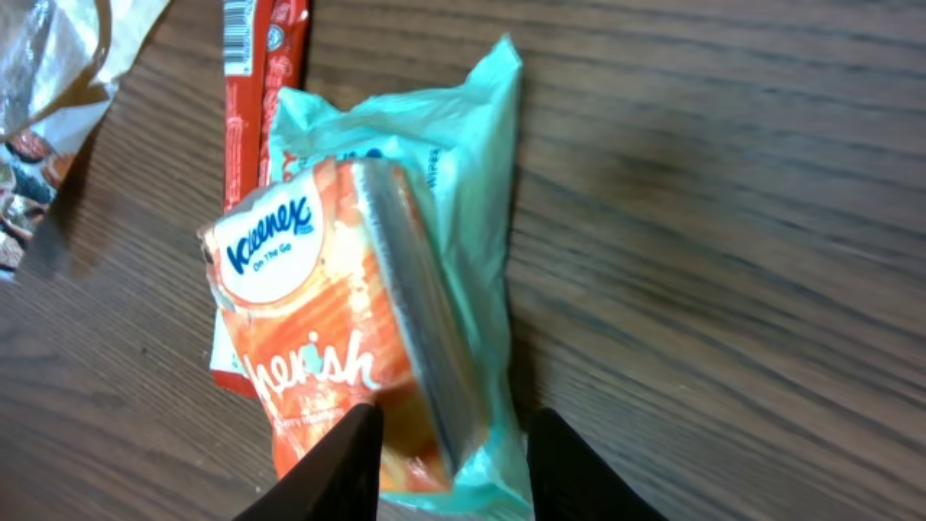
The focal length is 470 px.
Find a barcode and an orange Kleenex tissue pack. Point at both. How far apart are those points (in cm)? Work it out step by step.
Barcode: at (242, 35), depth ≈ 15.5 cm
Orange Kleenex tissue pack: at (355, 253), depth ≈ 9.9 cm
Offset across the image ≈ 8.9 cm
Depth offset = 15.5 - 9.9 = 5.6 cm
Total distance = √(offset across the image² + depth offset²) = √(8.9² + 5.6²) = 10.5 cm
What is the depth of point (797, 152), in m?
0.111
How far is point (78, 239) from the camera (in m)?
0.214
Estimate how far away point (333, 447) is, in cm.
7.3
